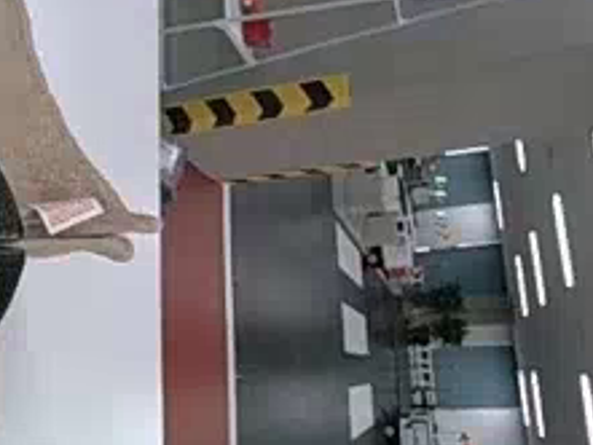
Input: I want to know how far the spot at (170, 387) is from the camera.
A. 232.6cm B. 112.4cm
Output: A
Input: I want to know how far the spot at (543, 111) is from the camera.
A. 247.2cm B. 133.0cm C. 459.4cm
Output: A
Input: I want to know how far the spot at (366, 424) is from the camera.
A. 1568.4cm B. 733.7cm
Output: B
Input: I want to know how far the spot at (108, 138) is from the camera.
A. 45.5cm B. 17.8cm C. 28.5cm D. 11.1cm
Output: A
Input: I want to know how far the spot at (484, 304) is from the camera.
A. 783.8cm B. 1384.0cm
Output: B
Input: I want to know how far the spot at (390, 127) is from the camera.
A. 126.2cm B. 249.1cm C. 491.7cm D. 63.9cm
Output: B
